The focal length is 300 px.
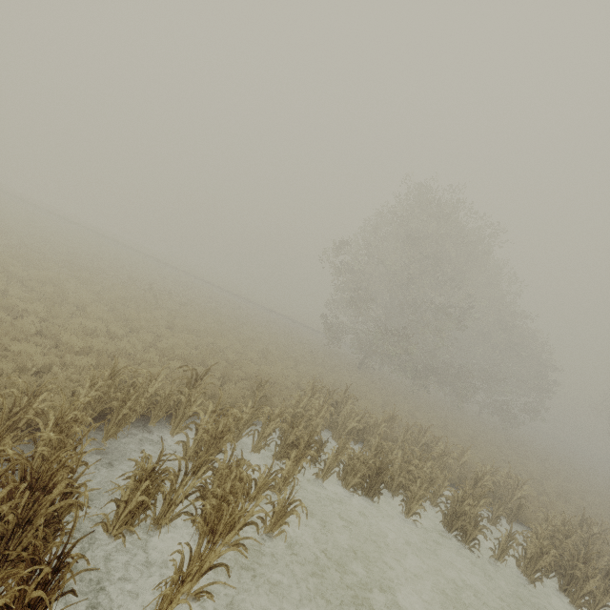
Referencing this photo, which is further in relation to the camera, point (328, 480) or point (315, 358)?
point (315, 358)

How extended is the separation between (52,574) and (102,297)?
45.6 feet

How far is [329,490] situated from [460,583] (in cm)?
408

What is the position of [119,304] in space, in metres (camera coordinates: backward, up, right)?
(-15.19, 0.02, -9.23)

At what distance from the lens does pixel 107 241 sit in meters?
34.8

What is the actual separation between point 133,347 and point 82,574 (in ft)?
27.1

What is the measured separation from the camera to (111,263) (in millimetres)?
23219

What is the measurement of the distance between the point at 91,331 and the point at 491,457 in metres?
22.2

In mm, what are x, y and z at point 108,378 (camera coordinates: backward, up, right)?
(-6719, -1627, -4336)

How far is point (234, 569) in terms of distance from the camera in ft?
18.6

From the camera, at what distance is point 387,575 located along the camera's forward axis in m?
7.43

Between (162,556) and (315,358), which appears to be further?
(315,358)

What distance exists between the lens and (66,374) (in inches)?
303

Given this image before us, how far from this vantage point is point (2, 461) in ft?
12.8

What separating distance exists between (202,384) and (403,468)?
7149mm

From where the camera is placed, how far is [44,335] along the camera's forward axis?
9.50 m

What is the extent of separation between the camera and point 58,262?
1780 centimetres

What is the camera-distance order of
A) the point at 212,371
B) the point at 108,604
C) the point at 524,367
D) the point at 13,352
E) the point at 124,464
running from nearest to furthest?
the point at 108,604, the point at 124,464, the point at 13,352, the point at 212,371, the point at 524,367

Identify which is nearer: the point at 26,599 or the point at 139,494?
the point at 26,599

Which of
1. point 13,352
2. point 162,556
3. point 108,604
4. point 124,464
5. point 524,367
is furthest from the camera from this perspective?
point 524,367
